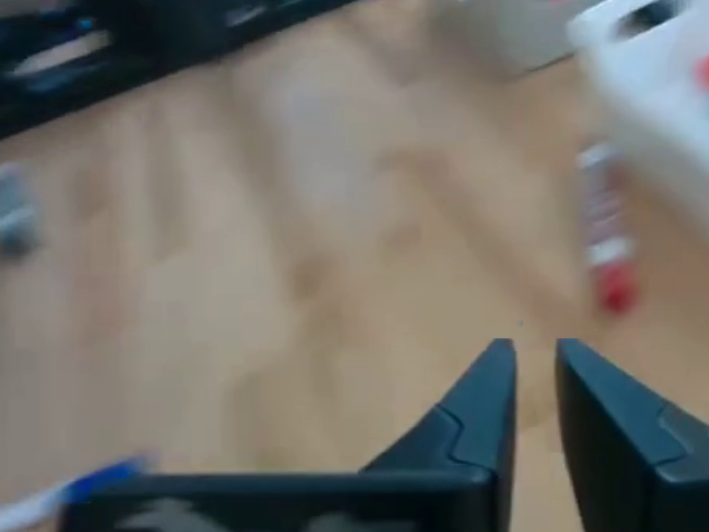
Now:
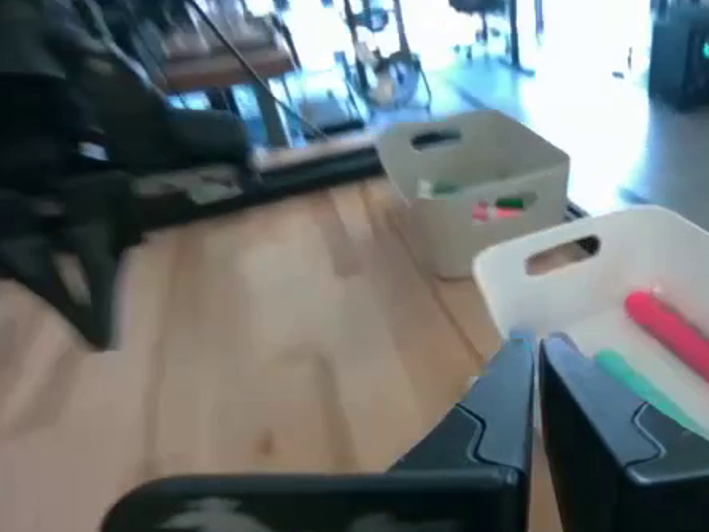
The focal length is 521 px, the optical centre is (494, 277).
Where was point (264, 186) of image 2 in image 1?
[283, 8]
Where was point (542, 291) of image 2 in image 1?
[636, 60]
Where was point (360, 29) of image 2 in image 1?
out of view
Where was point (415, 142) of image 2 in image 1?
out of view
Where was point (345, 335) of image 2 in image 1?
[436, 137]
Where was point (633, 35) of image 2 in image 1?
out of view
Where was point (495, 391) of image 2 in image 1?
on the gripper
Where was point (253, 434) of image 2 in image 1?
[387, 229]
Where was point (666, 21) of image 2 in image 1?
out of view
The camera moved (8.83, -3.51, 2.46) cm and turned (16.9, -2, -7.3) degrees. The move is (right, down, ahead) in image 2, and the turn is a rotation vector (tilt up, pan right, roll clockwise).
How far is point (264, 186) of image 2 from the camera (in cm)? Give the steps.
Same point in image 1: (283, 8)
Lens distortion: small
Without the rotation = (283, 8) rotated by (-16.9, 2, 7.3) degrees = (347, 163)
Disparity in x = 347 - 264 = 83 px
Pixels from centre = 347 - 494 = -147 px
Depth = (focal length · move right - pixels from centre · move ahead) / disparity = (521 · 8.83 - (-147) · 2.46) / 83 = (4600.43 - (-361.62)) / 83 = 4962.05 / 83 = 59.8 cm
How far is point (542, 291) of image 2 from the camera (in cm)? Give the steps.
Same point in image 1: (636, 60)
Lens distortion: small
Without the rotation = (636, 60) rotated by (-16.9, 2, 7.3) degrees = (661, 242)
Disparity in x = 661 - 542 = 119 px
Pixels from centre = 661 - 494 = 167 px
Depth = (focal length · move right - pixels from centre · move ahead) / disparity = (521 · 8.83 - 167 · 2.46) / 119 = (4600.43 - 410.82) / 119 = 4189.61 / 119 = 35.2 cm
